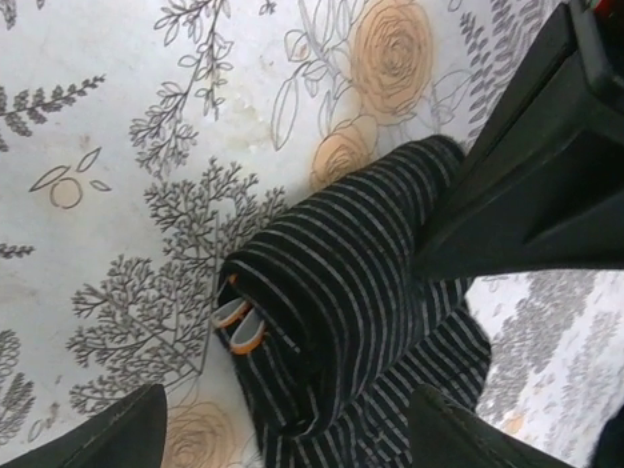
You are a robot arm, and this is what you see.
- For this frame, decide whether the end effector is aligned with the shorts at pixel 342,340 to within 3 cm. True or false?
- True
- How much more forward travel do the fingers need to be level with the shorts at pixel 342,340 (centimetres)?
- Around 1.6 cm
